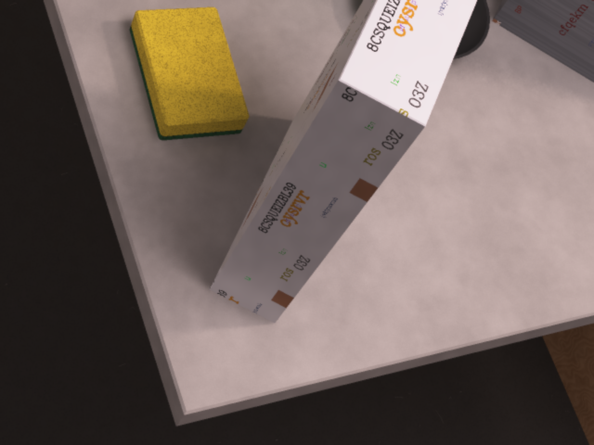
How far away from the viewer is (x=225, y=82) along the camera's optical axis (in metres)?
1.034

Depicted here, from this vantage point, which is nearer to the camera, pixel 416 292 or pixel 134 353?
pixel 416 292

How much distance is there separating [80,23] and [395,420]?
114.7cm

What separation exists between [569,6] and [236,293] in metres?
0.431

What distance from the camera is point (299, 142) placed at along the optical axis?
79.0 cm

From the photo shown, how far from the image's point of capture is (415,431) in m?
2.031

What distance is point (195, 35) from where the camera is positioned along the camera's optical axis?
1.047 meters

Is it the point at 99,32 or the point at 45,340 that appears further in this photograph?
the point at 45,340

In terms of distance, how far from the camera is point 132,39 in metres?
1.056

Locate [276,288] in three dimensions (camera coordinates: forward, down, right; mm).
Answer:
(934, 50, -16)

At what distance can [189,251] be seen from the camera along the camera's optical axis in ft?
3.223

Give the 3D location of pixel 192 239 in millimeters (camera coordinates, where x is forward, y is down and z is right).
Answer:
(988, 14, -83)

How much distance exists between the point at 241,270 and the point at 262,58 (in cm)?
24.1

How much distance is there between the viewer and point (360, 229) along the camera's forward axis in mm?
1042

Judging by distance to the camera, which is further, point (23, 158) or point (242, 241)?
point (23, 158)

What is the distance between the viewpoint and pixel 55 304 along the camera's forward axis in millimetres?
1937

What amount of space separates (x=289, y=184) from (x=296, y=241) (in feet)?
0.211
